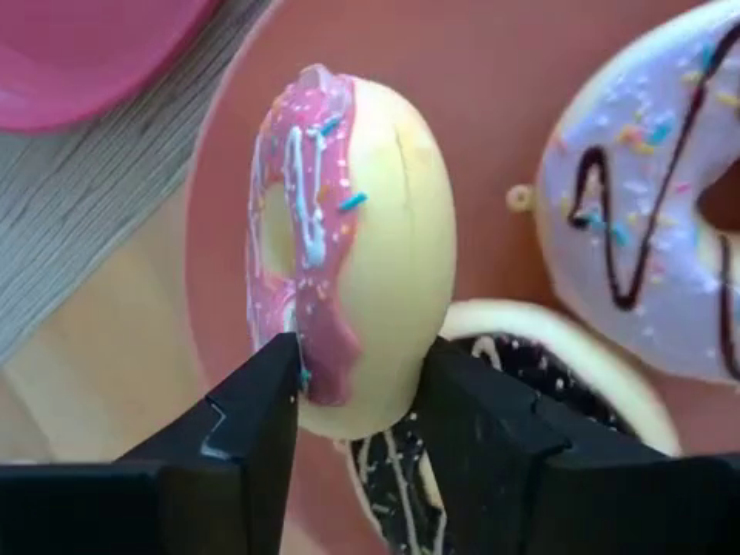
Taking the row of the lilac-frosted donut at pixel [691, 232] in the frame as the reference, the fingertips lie below it.
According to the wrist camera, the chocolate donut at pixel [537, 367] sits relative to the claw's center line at 0.5 centimetres down.
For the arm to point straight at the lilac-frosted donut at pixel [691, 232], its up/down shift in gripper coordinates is 2.7 centimetres up.
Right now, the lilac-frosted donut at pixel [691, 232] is 7.6 centimetres from the gripper tips.
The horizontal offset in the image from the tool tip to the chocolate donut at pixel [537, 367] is 4.0 centimetres right.
